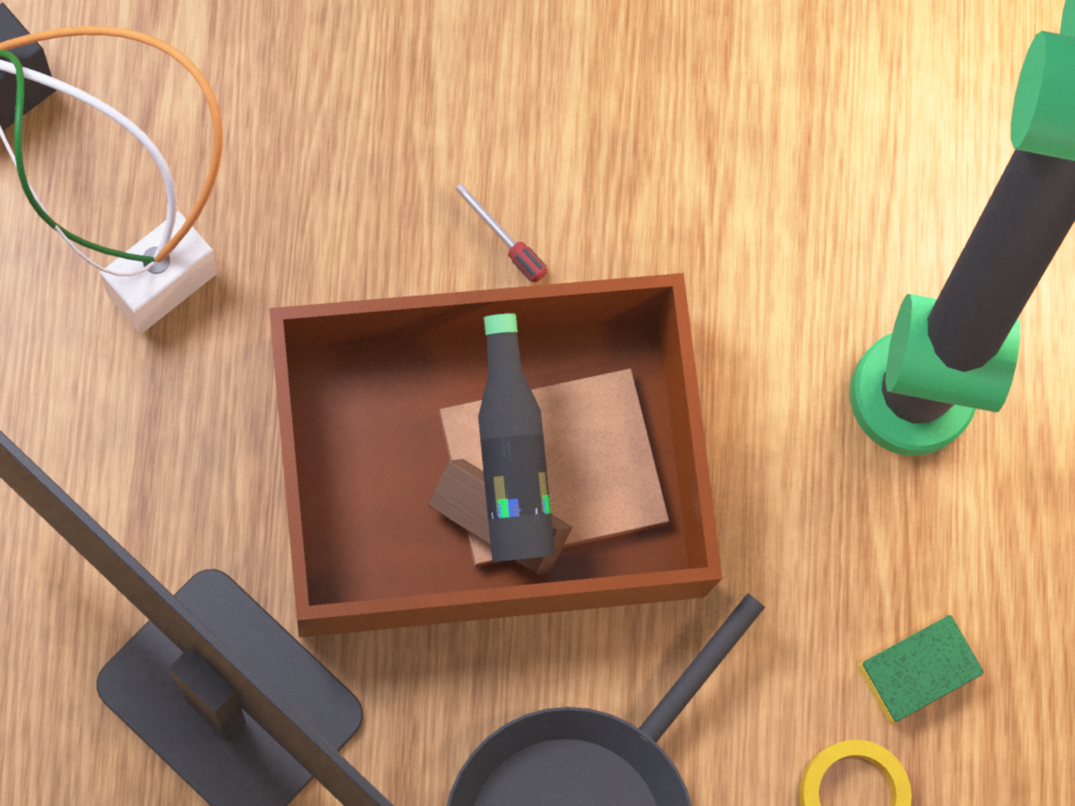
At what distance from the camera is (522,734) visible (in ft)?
7.881

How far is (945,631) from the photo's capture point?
2.453 meters

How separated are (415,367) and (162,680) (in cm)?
39.5

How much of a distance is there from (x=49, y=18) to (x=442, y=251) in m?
0.468

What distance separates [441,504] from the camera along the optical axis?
243.2 cm

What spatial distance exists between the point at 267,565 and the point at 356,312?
26.8cm

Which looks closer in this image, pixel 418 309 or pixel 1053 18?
pixel 418 309

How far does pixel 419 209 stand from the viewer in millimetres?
2538

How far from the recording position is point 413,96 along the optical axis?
256.4 cm

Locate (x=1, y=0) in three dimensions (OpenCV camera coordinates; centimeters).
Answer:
(-54.7, -41.1, 255.3)

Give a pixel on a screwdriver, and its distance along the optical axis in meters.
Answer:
[516, 250], 2.514 meters

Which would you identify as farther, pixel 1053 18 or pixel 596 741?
pixel 1053 18

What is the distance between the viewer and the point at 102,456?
245.5 cm

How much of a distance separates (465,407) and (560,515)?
0.468 feet

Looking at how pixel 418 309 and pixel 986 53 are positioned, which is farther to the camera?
pixel 986 53

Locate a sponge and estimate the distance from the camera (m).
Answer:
[920, 669], 2.443 m

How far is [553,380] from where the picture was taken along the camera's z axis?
8.219ft

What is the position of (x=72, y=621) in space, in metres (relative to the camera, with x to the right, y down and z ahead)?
(-0.449, 0.211, 2.417)

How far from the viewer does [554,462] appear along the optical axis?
246.4 centimetres
